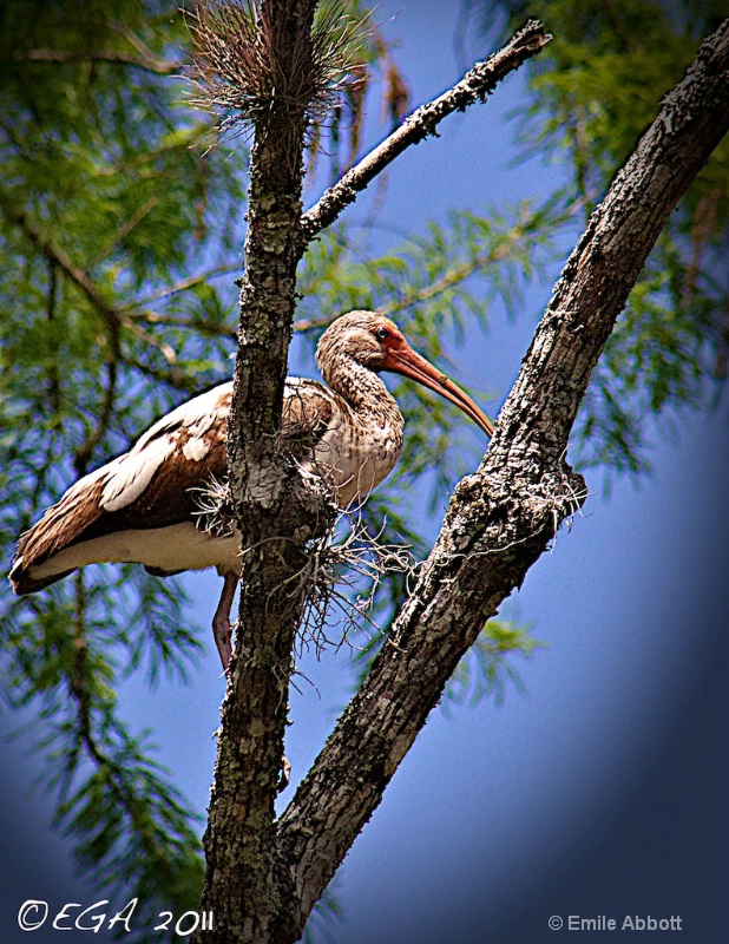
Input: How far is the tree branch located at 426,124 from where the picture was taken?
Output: 1.40 metres
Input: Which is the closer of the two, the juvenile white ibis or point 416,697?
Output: Point 416,697
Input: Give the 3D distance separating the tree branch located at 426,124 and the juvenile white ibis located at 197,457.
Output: 0.48 metres
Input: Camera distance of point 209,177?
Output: 1.98 metres
